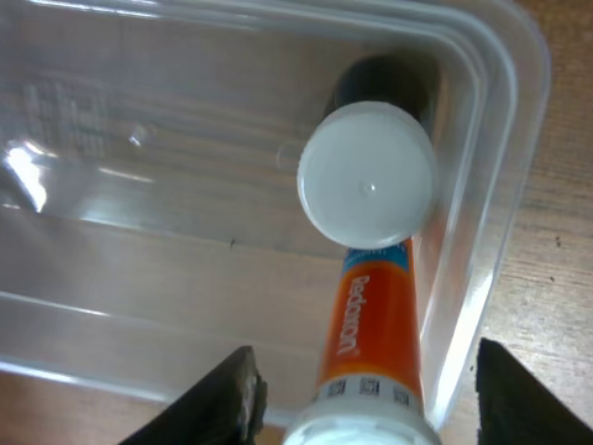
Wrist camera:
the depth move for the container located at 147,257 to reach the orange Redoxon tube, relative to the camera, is closer
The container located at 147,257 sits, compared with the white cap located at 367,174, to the left in the photo.
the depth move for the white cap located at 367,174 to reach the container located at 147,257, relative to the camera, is farther
